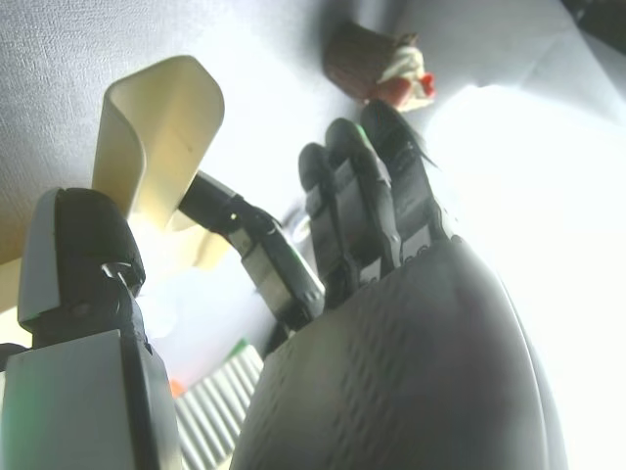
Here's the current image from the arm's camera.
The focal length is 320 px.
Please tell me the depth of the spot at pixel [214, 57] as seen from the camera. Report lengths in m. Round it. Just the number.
0.16
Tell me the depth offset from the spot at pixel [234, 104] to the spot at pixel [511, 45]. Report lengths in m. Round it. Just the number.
0.05
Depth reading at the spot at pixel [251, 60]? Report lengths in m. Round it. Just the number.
0.19
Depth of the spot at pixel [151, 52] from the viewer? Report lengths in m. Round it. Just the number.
0.14
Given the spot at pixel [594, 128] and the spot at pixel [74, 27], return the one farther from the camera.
spot at pixel [594, 128]
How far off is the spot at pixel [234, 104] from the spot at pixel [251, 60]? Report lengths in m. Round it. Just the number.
0.03
